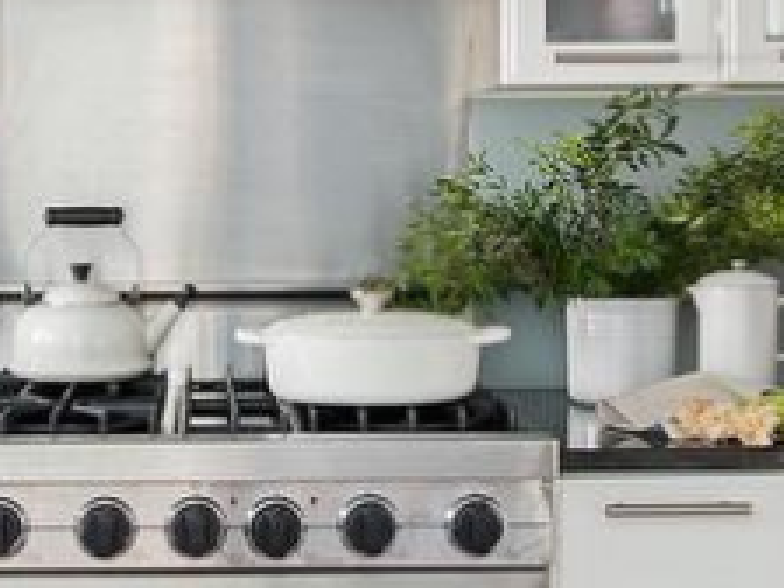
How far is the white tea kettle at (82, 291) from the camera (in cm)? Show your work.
Edges: (24, 294), (191, 294)
True span: about 22.7 cm
Span in the image = 191 - 24 = 167 px
Focal length: about 2330 px
Depth = focal length * true span / span in the image = 2330 * 22.7 / 167 = 316.7 cm
